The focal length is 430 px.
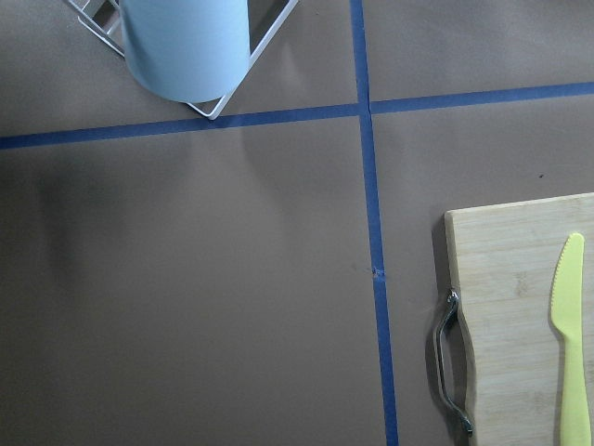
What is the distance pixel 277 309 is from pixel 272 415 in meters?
0.084

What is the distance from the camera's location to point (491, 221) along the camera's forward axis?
1.074 ft

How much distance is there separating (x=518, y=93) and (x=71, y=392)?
427mm

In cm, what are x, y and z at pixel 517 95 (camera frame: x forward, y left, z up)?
(34.2, -17.4, 10.3)

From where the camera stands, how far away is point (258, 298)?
343 millimetres

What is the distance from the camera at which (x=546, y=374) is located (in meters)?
0.327

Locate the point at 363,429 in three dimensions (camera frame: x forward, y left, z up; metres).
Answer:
(0.345, -0.053, -0.163)

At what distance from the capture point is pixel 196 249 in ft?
1.126

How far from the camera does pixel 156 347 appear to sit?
343 millimetres

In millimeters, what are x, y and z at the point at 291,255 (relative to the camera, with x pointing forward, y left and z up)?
(344, 4, -24)

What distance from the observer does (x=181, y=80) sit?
234mm

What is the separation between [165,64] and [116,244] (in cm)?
17.1

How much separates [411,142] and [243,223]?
148 millimetres

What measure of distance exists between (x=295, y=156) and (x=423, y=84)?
0.116m

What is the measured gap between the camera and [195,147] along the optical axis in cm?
34.4

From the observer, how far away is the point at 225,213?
343mm

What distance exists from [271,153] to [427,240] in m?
0.142

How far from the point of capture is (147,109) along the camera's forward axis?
344 mm
